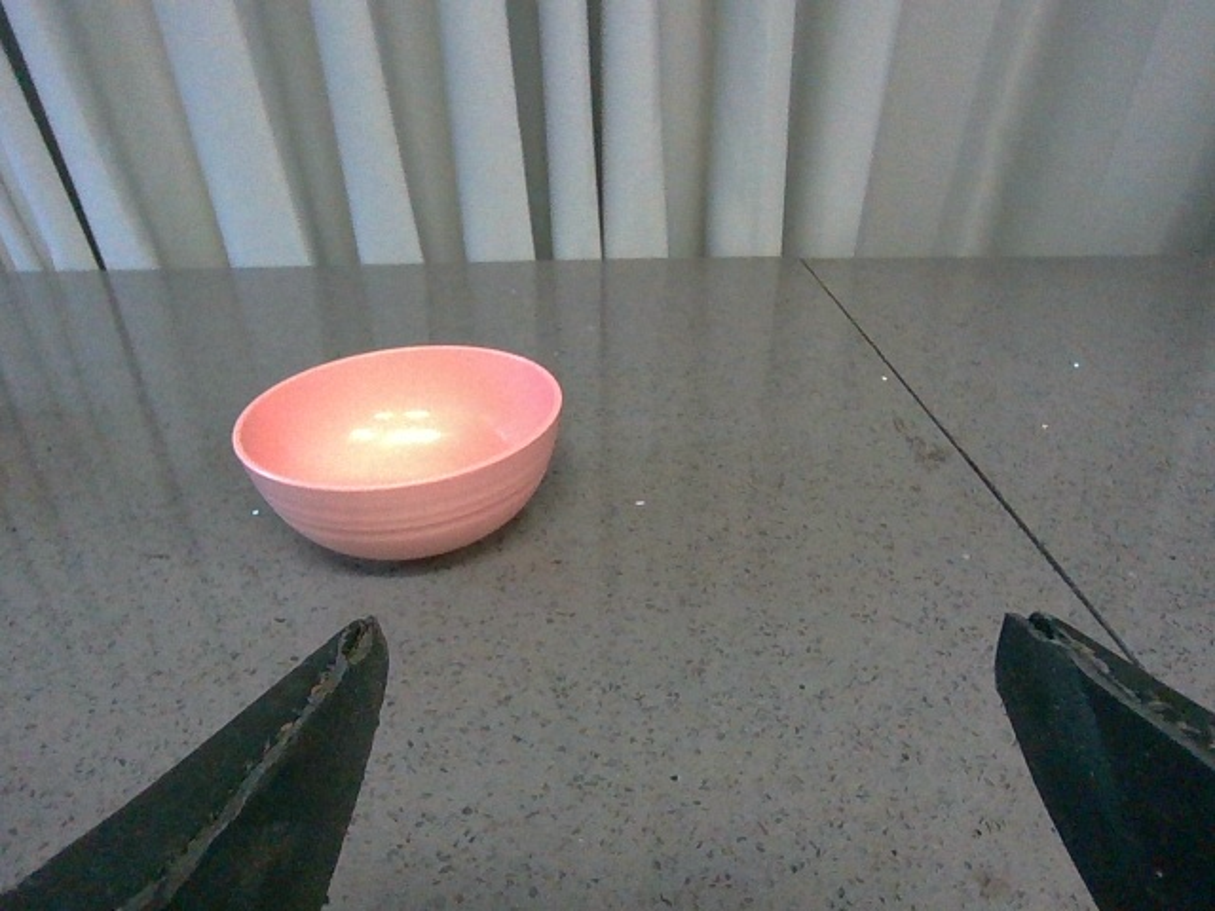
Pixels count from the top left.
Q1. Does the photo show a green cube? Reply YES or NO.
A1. NO

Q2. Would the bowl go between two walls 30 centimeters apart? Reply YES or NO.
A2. YES

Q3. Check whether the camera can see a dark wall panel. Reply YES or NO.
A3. NO

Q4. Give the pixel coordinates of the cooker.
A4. Cooker not found

